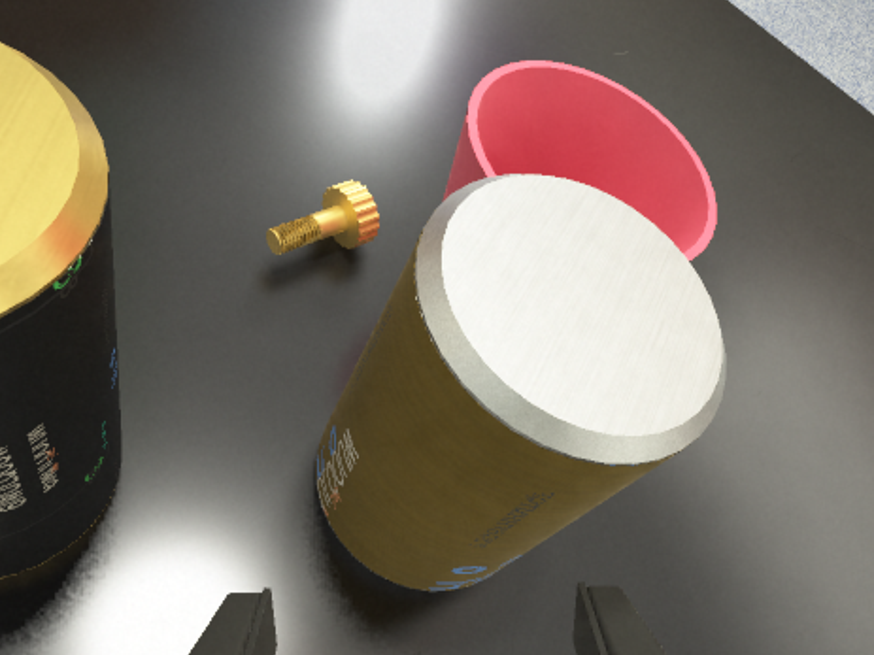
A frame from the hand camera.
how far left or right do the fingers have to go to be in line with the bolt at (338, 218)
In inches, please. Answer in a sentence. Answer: The side-to-side move that centers the gripper on the bolt at (338, 218) is 1.2 in left.
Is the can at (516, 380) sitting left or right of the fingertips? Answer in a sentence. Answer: Horizontally, the can at (516, 380) is offset from the gripper to the right.
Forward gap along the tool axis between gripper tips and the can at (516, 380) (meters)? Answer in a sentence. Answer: The approach depth from the fingertips to the can at (516, 380) is about 0.007 m.
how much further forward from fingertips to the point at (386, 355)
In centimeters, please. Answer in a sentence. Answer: Depth-wise, along the approach, the point at (386, 355) lies in front of the fingers by 3.4 cm.
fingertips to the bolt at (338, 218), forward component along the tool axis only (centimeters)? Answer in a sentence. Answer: Moving straight along its axis, the tool tip reaches the level of the bolt at (338, 218) after 15.0 cm.
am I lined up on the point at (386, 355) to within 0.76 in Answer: nope
